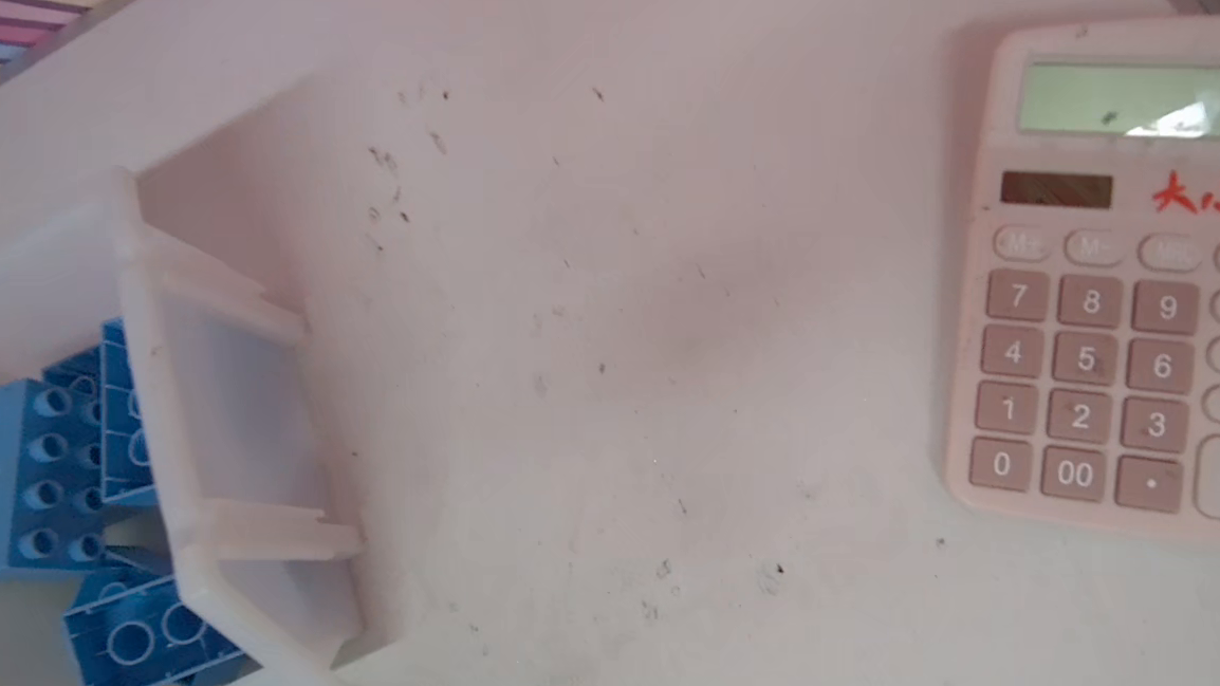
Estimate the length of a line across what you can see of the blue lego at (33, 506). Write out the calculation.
Real span: about 6.6 cm
Edges: (33, 379), (33, 578)
Span in pixels = 578 - 379 = 199 px
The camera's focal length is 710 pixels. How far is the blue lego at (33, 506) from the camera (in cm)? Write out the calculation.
Depth = focal length * real span / span in pixels = 710 * 6.6 / 199 = 23.5 cm
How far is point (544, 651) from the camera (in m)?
0.26
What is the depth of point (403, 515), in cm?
27.9
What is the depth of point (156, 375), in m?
0.22
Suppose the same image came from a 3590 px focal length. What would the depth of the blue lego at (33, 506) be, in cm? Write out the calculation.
Depth = focal length * real span / span in pixels = 3590 * 6.6 / 199 = 119.1 cm
